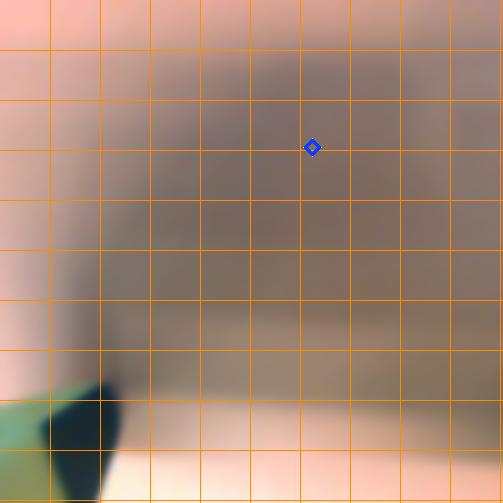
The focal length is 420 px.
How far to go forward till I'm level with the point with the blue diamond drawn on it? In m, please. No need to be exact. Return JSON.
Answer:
{"result_m": 0.02}
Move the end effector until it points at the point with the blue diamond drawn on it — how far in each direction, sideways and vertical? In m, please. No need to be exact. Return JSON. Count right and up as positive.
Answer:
{"right_m": 0.00, "up_m": 0.05}
